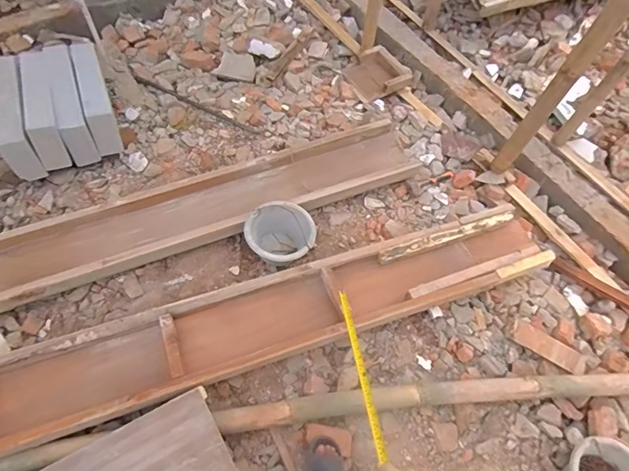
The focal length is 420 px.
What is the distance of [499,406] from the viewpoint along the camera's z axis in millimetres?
1446

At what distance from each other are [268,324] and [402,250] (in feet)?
1.93

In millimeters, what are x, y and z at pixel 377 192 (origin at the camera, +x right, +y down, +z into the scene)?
(280, -189, 1868)

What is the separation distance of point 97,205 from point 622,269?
2166mm

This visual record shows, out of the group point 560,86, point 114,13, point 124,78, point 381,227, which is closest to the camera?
point 560,86

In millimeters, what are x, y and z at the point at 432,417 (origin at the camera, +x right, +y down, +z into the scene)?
(398, 618, 1403)

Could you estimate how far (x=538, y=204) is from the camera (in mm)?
1944

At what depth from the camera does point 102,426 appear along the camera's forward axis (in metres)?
1.24

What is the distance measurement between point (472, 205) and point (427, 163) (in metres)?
0.29

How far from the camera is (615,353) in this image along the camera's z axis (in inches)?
61.90

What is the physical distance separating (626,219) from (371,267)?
1200 mm

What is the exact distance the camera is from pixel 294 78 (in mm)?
2234

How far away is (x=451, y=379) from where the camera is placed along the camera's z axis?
147.3 centimetres

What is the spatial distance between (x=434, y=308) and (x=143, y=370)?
1.07m

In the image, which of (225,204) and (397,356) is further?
(225,204)

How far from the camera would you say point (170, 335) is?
4.439ft

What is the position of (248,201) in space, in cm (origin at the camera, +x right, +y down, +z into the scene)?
(-27.8, -14.0, 173.3)

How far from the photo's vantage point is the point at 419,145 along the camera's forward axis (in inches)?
81.42

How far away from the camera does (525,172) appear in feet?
6.50

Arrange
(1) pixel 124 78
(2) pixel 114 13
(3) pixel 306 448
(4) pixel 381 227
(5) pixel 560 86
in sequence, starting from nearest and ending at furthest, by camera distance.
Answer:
(3) pixel 306 448, (5) pixel 560 86, (4) pixel 381 227, (1) pixel 124 78, (2) pixel 114 13

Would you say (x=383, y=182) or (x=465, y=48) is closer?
(x=383, y=182)

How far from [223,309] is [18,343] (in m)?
0.68

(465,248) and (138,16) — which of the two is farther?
(138,16)
